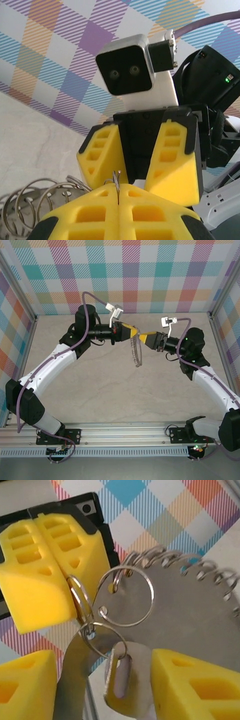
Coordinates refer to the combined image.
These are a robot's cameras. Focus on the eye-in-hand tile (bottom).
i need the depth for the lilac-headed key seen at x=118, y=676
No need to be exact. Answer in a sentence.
The lilac-headed key seen at x=118, y=676 appears at a camera distance of 0.10 m.

